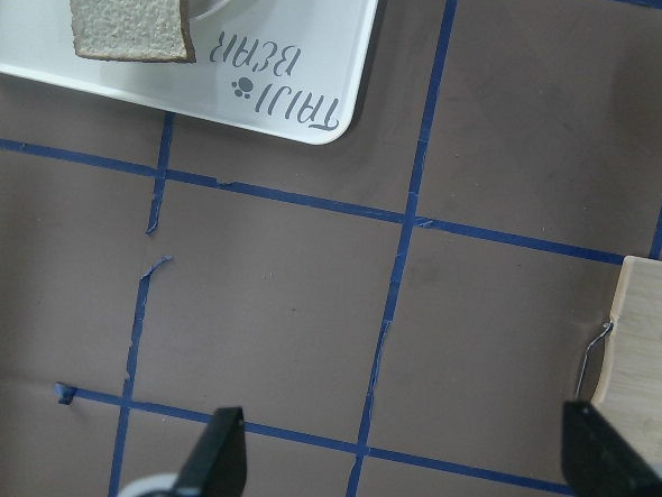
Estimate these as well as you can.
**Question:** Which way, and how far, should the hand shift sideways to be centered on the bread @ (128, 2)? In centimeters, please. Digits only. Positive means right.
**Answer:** -20.4

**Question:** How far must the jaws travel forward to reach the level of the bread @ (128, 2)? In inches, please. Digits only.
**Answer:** 11.3

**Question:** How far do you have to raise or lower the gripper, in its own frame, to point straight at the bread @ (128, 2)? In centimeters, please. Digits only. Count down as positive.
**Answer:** -21.8

